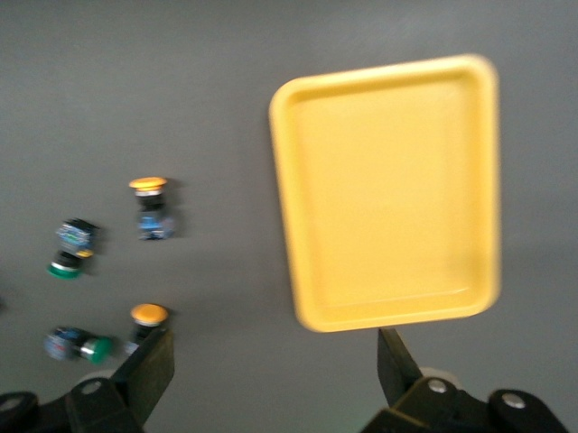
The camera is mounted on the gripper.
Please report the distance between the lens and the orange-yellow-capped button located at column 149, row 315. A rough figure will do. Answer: Approximately 489 mm.
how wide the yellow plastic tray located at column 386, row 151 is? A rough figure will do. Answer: Best guess: 271 mm.
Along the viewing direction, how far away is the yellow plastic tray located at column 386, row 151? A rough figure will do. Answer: Close to 451 mm.
